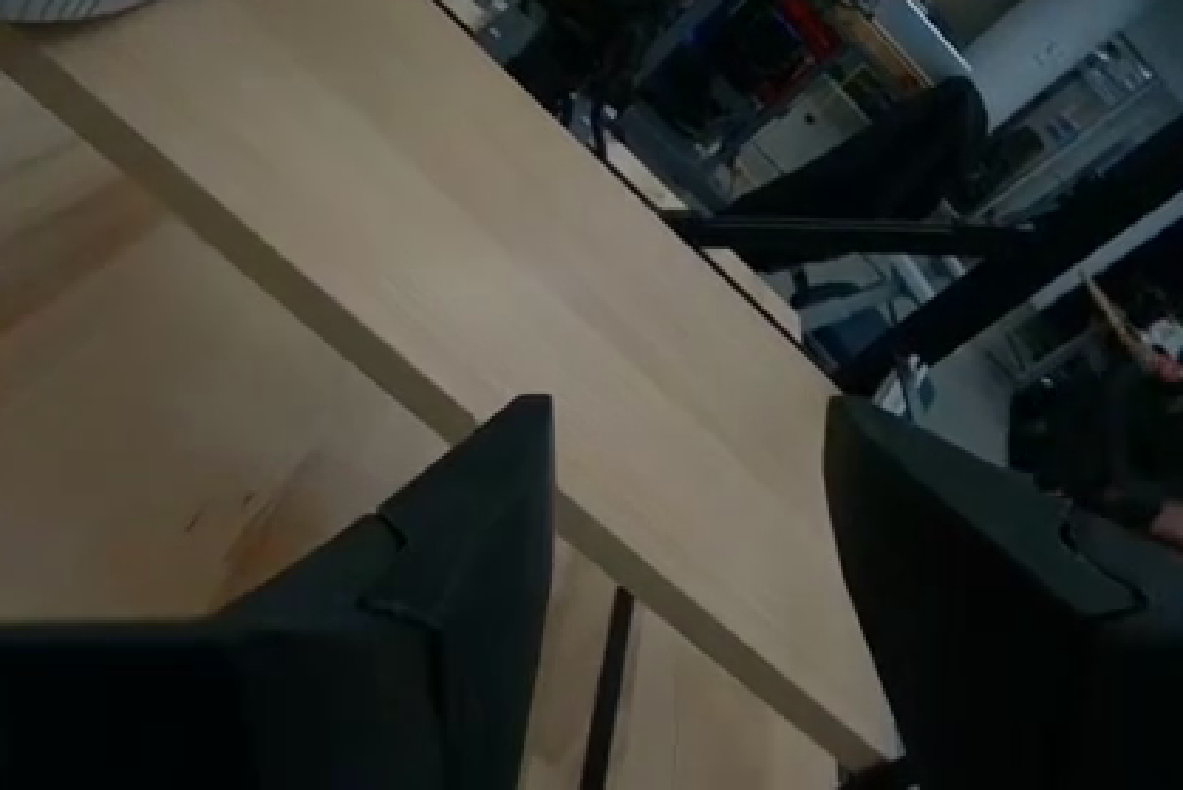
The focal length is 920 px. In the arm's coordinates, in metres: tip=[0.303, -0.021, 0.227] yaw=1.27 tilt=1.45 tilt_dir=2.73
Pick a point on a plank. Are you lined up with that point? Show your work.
Plank: at (397, 264)
Going straight down, the gripper lands: below the picture
Gap right in the picture ≈ -0.018 m
Gap up in the picture ≈ 0.125 m
Picture right, in the arm's axes = (cos(yaw), sin(yaw)) = (cos(1.27), sin(1.27)) = (0.296, 0.955)
Picture up, in the arm's axes = (-sin(yaw), cos(yaw)) = (-0.955, 0.296)
Move = gap right × picture right + gap up × picture up = -0.018 × (0.296, 0.955) + 0.125 × (-0.955, 0.296) = (-0.125, 0.020) m
Target = tip + move = (0.303, -0.021) + (-0.125, 0.020) = (0.178, -0.001) m
Distance to move = √((-0.125)² + 0.020²) = 0.127 m
Lined up (within 0.02 m)? 0.127 ≥ 0.02, so no
